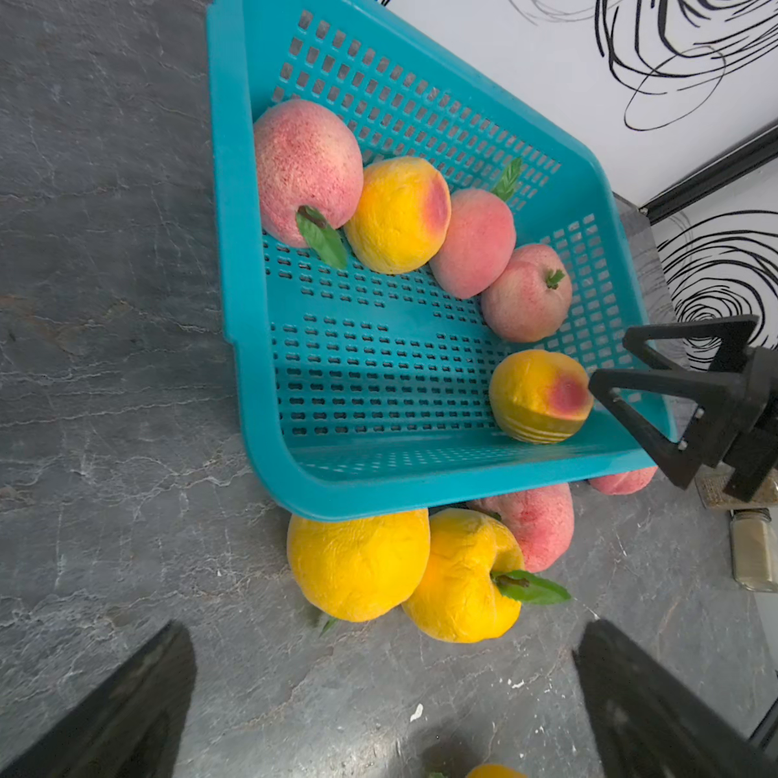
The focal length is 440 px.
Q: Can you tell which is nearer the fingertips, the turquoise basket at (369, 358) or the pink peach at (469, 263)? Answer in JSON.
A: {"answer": "turquoise basket"}
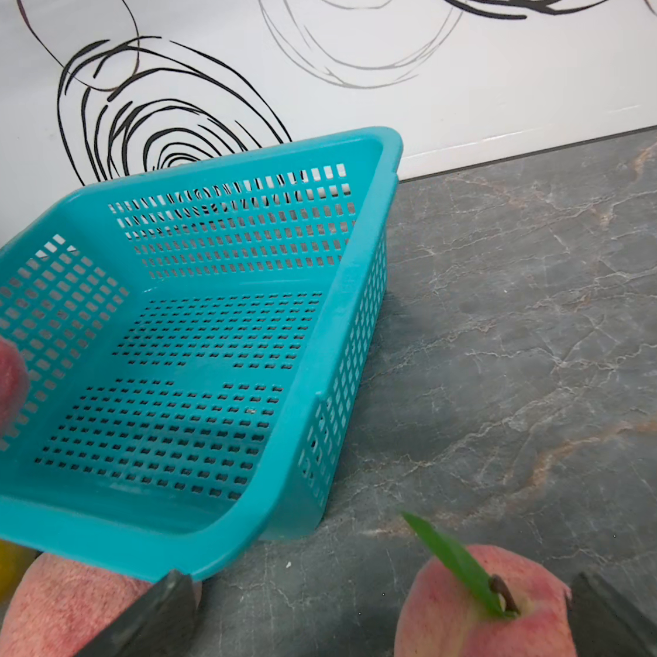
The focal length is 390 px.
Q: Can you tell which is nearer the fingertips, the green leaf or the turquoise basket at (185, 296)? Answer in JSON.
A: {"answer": "green leaf"}
